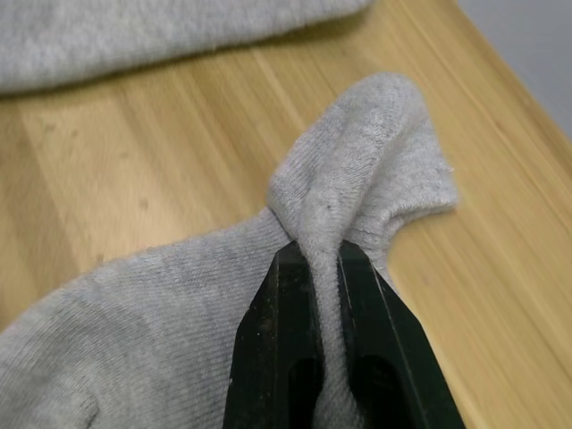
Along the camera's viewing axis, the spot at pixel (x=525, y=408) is 4.6 inches out.
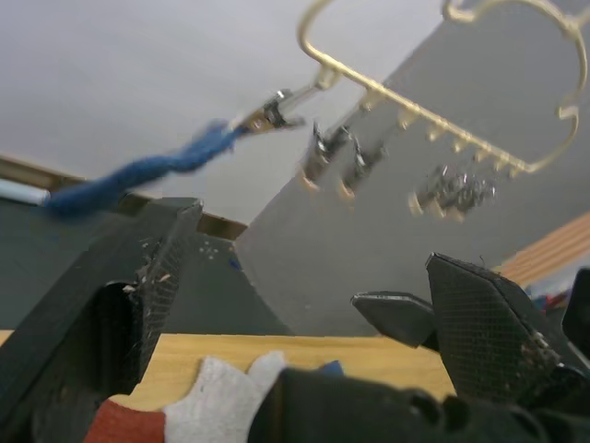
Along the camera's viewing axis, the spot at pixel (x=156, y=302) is 2.7 inches out.
